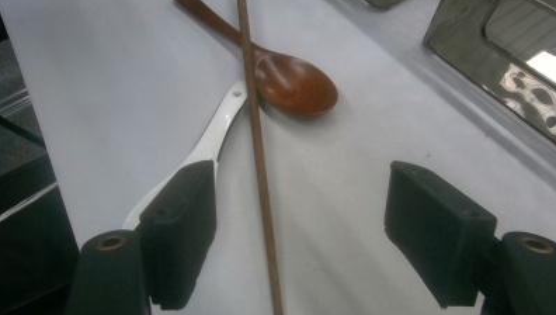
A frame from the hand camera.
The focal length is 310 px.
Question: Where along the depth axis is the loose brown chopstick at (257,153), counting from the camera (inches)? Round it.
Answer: 7 in

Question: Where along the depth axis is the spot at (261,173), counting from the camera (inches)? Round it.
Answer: 7 in

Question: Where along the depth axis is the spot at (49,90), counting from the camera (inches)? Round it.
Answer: 9 in

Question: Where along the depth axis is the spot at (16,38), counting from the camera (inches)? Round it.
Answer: 10 in

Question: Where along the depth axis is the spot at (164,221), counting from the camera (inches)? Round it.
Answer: 3 in

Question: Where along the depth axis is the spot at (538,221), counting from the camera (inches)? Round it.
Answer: 6 in

